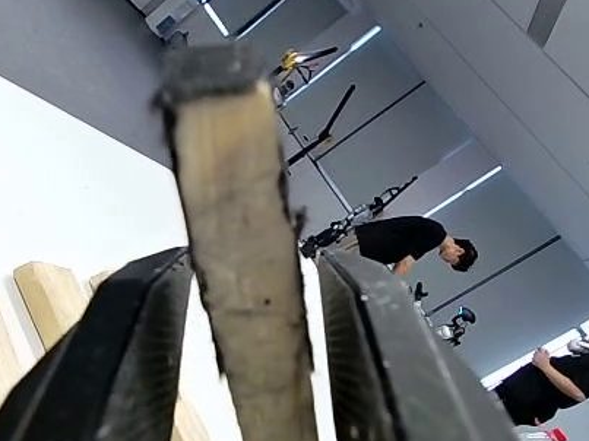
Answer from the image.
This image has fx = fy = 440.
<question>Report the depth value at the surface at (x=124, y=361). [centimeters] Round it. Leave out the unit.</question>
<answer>6</answer>
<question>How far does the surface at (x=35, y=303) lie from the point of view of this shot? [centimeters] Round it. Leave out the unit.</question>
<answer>28</answer>
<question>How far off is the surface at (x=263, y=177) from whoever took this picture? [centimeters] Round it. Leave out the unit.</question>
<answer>7</answer>
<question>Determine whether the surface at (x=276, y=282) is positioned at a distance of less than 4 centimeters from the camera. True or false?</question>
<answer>False.</answer>
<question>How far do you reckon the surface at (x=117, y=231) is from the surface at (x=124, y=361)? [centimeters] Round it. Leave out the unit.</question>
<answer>42</answer>
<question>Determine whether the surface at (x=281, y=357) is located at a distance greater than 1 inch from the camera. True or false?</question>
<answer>True.</answer>
